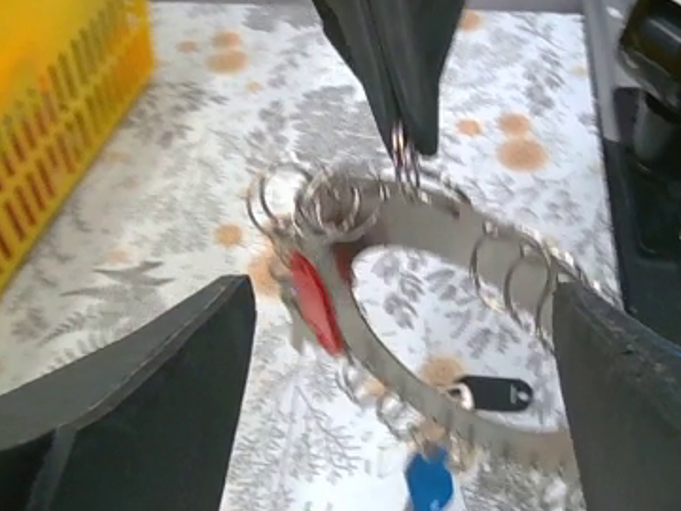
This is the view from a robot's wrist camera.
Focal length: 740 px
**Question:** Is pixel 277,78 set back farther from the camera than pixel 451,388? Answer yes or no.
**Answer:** yes

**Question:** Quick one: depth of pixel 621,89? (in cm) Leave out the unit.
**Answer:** 63.1

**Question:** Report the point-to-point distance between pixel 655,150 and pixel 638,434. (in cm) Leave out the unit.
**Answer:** 49.1

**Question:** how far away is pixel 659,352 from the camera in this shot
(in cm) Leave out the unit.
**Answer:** 9.9

